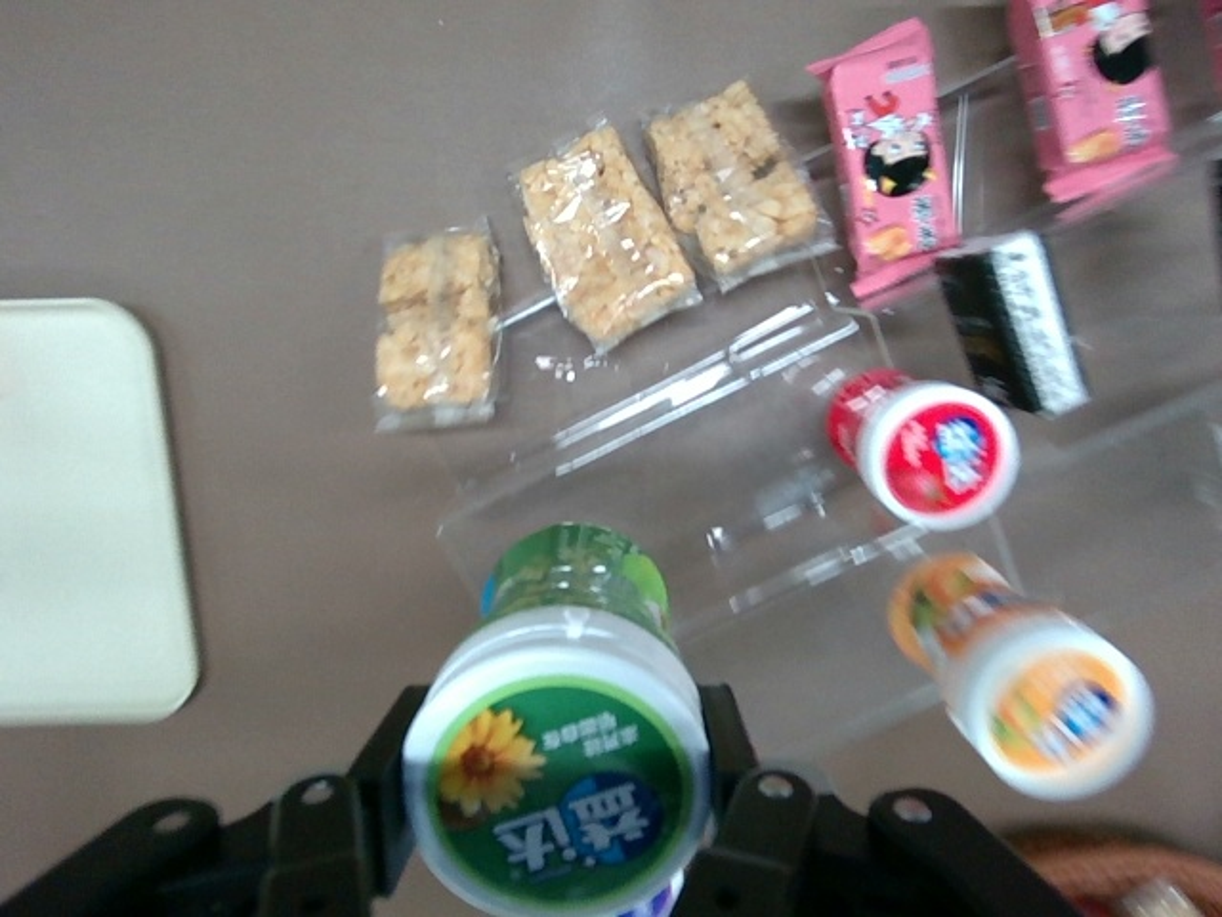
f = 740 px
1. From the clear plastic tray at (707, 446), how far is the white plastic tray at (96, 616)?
approx 0.406 meters
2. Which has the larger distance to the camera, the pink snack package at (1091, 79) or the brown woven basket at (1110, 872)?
Farther: the brown woven basket
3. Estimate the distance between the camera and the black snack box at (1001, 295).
It's about 0.295 meters away.
